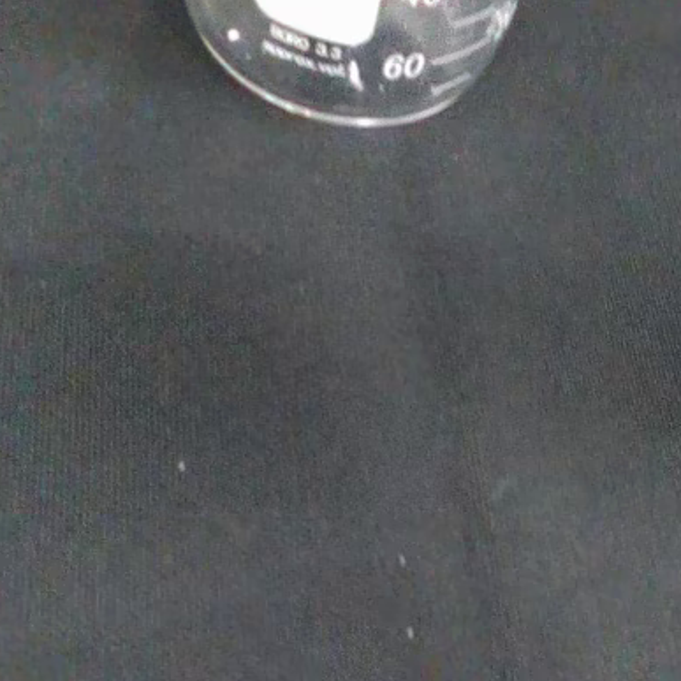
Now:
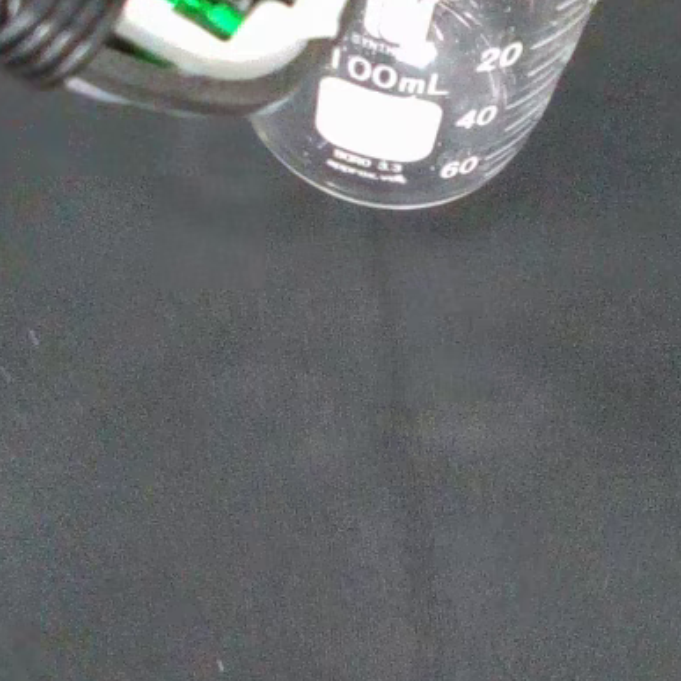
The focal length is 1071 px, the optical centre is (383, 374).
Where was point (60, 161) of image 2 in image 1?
out of view
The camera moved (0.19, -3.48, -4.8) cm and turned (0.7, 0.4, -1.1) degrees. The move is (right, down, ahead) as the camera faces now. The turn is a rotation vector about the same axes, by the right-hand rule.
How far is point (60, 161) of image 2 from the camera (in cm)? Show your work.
Same point in image 1: out of view, so can't triangulate
Depth ≈ 21.7 cm
